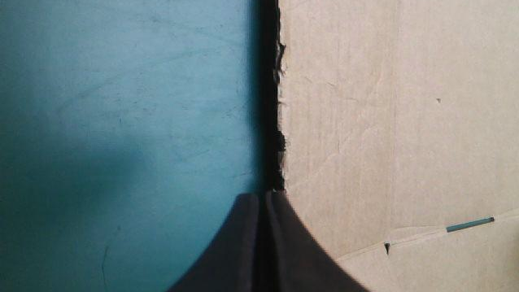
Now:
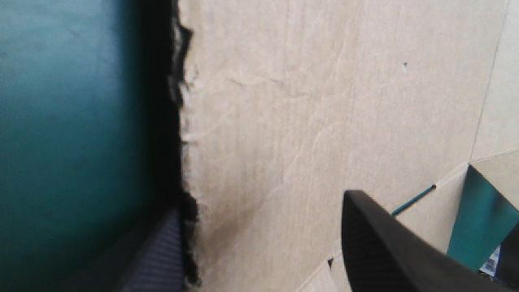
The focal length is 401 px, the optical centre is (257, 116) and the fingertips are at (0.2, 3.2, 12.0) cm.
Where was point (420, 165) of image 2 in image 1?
[471, 191]
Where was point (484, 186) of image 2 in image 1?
out of view
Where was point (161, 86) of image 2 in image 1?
[269, 75]
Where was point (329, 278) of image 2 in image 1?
[385, 258]
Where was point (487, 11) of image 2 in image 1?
[517, 71]
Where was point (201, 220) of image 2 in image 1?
[286, 150]
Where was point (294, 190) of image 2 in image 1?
[348, 162]
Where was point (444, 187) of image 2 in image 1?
[505, 224]
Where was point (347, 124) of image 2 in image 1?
[391, 133]
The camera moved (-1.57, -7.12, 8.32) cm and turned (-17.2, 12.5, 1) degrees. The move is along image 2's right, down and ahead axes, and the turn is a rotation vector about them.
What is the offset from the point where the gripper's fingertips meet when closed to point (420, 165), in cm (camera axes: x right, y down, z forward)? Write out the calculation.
Match in image 1: (471, 191)
Lens distortion: small
Without the rotation = (471, 191) rotated by (17.2, -12.5, -1) degrees = (367, 65)
Parallax in y = 65 - 165 = -100 px
Pixels from centre = 65 - 116 = -51 px
Depth = (focal length * move down - pixels from centre * move ahead) / parallax = (401 * (-7.12) - (-51) * 8.32) / (-100) = (-2855.12 - (-424.32)) / (-100) = -2430.8 / (-100) = 24.3 cm
Right of the camera = (x - centre x) * depth / focal length = (420 - 257) * 24.3 / 401 = 9.9 cm
Down from the camera = (y - centre y) * depth / focal length = (165 - 116) * 24.3 / 401 = 3.0 cm
Offset = (right, down, depth) - fingertips = (9.9, 3.0, 24.3) - (0.2, 3.2, 12.0) = (9.7, -0.2, 12.3) cm
Between the fingers? no
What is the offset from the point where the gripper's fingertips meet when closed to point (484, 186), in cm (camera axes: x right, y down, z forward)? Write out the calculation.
Match in image 1: out of view, so can't triangulate
Depth ~ 30.6 cm
Right of the camera ~ 17.1 cm
Down from the camera ~ 5.3 cm
Offset = (right, down, depth) - fingertips = (17.1, 5.3, 30.6) - (0.2, 3.2, 12.0) = (16.9, 2.1, 18.6) cm
Between the fingers? no
